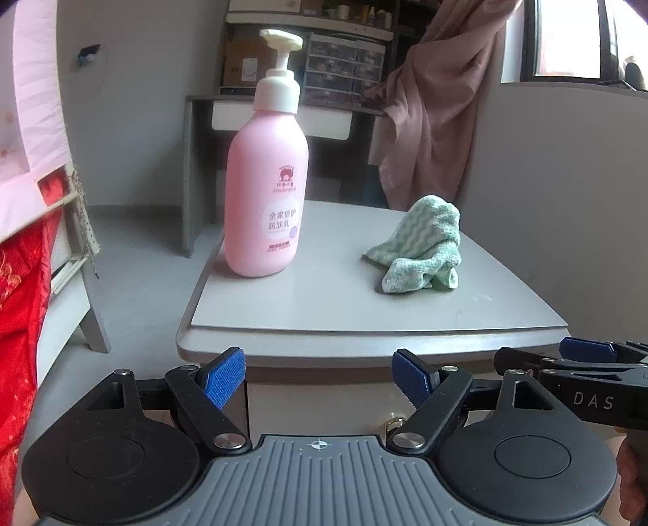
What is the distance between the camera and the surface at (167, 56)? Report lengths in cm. Its depth is about 130.0 centimetres.
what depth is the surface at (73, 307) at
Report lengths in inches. 22.1 inches, roughly.
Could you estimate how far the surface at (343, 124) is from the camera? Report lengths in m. Estimated at 1.142 metres.
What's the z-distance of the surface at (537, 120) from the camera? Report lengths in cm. Its depth is about 72.0 centimetres.
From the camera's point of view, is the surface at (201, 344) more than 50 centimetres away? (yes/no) No.
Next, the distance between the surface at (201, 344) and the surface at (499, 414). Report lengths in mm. 204 millimetres
